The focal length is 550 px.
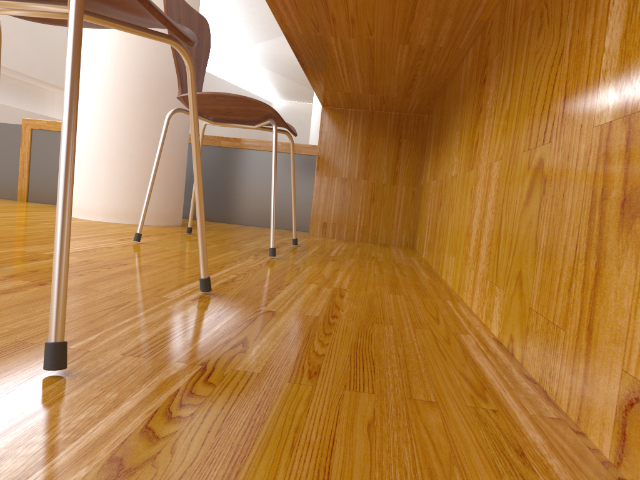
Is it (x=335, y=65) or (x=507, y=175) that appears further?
(x=335, y=65)

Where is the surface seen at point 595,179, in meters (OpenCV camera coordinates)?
(0.24, -0.05, 0.47)

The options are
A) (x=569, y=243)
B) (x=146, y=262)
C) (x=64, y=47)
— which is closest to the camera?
(x=569, y=243)

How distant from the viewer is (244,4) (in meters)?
7.01

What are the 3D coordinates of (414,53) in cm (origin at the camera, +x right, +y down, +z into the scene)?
(24, -47, 140)

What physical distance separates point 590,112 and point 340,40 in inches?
37.2

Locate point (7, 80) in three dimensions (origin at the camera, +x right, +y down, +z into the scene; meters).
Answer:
(-2.40, -1.22, 4.25)

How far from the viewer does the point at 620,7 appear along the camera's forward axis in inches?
18.2

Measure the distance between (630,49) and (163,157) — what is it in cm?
185

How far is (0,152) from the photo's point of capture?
109 inches

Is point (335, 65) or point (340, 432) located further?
point (335, 65)

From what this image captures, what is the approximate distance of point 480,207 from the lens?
974mm

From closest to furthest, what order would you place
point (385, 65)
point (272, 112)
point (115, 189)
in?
point (272, 112) → point (385, 65) → point (115, 189)

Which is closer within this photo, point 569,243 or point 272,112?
point 569,243

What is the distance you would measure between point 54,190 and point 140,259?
186cm

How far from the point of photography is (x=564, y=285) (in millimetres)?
522

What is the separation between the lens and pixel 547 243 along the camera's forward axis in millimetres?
588

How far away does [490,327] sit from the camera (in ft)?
2.63

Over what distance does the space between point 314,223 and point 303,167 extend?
367 millimetres

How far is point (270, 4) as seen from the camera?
115 centimetres

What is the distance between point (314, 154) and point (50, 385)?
224cm

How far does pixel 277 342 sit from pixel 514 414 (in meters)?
0.26

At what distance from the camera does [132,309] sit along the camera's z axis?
2.32 ft
